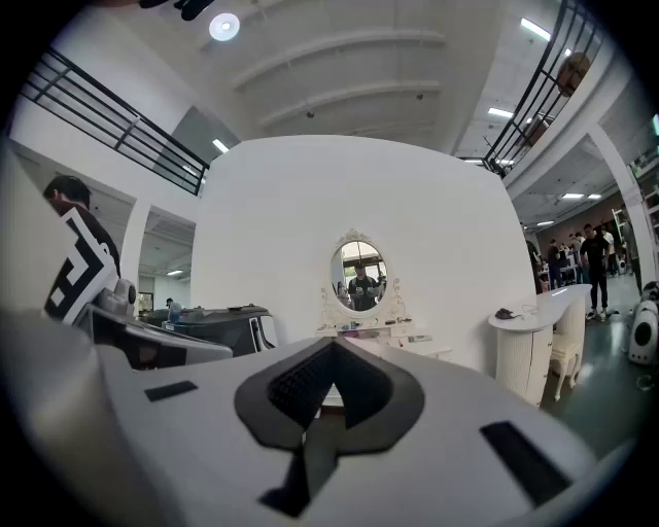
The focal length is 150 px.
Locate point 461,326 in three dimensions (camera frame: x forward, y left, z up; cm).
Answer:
(93.7, -97.8, -48.5)

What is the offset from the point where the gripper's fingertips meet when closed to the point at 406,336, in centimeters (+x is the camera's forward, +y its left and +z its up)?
(82.3, -49.5, -43.5)

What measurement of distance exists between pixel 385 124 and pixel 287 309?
17.302 feet

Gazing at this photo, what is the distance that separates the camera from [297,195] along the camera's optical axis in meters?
1.462

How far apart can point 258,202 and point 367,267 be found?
135.5 cm

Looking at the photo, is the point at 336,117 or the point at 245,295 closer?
the point at 245,295

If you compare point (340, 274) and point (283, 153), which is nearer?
point (340, 274)

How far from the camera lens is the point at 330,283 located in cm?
124.3

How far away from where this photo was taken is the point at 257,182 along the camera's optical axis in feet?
5.431

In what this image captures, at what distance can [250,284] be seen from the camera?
1428 mm

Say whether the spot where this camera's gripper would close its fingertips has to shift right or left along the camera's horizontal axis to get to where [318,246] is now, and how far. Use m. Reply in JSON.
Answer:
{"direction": "left", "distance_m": 0.114}

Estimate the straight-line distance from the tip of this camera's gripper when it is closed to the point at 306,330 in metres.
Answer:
1.254

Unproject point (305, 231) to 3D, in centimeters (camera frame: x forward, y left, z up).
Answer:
(136.9, 24.7, 28.6)

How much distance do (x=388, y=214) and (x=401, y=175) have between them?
0.438 m

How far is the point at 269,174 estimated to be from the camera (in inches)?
64.26

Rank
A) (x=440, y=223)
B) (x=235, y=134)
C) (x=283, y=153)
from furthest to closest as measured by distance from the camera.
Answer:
1. (x=235, y=134)
2. (x=283, y=153)
3. (x=440, y=223)

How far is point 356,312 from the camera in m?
1.155

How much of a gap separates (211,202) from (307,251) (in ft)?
5.993

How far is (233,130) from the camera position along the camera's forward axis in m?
3.231

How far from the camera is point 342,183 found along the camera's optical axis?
1365 mm

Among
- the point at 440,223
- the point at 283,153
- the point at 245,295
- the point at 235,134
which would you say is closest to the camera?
the point at 440,223

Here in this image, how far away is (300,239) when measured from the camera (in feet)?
4.488

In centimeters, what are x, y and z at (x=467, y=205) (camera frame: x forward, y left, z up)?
(107.2, -118.7, 50.8)

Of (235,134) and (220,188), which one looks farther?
(235,134)

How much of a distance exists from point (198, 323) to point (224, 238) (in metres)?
1.272

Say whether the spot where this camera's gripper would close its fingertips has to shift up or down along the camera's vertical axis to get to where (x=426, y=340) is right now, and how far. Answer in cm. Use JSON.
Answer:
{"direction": "down", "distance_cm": 40.8}

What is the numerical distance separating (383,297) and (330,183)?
1.133 metres
